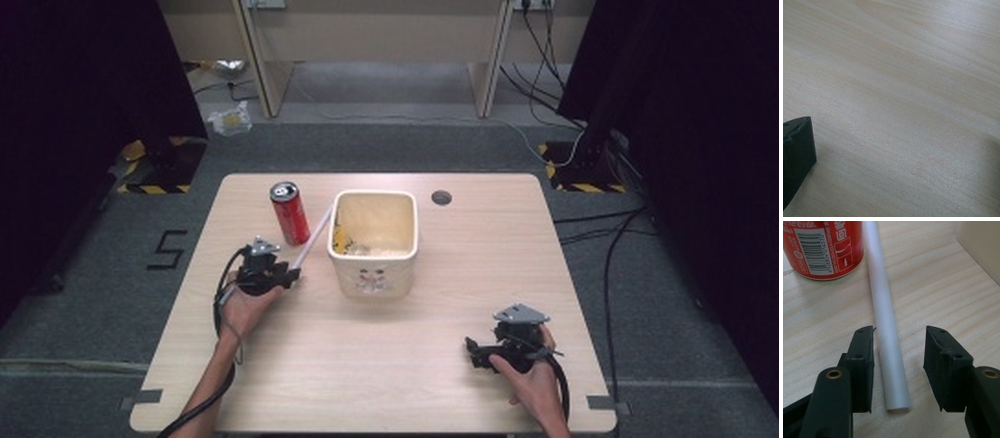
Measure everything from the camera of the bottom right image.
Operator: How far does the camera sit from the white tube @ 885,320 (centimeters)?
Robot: 12.3
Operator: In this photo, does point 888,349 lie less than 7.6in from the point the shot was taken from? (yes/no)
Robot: yes
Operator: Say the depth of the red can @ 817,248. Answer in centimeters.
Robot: 11.2
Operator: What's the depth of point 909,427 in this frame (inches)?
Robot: 3.9
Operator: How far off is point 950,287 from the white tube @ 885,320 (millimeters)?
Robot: 60
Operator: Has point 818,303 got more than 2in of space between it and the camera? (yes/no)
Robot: yes
